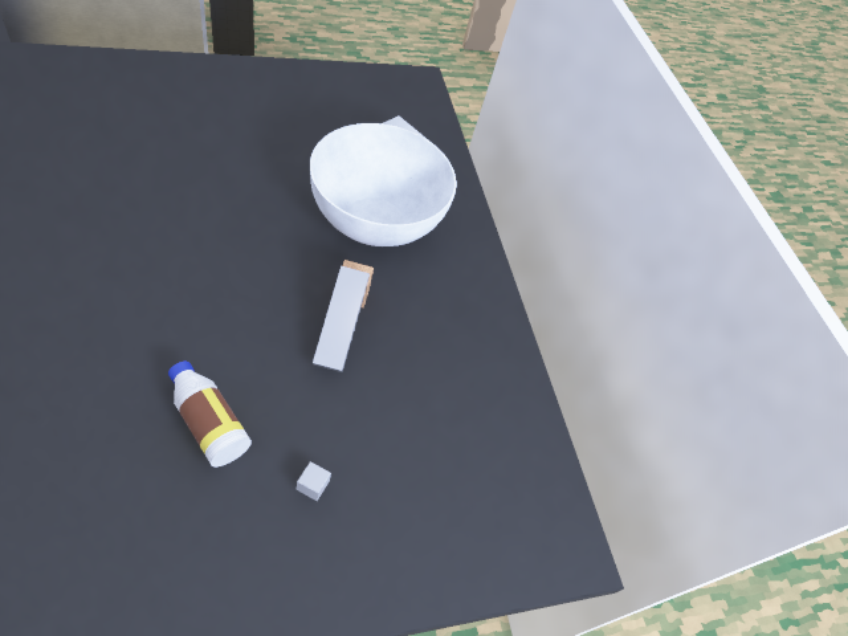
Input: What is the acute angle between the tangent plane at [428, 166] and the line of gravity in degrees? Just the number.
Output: 17
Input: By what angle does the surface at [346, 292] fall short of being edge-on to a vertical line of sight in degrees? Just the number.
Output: 65
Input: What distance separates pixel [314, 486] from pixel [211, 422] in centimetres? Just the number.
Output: 14.8
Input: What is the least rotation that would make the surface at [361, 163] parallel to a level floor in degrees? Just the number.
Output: 55
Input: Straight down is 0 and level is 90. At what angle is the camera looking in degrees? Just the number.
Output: 37
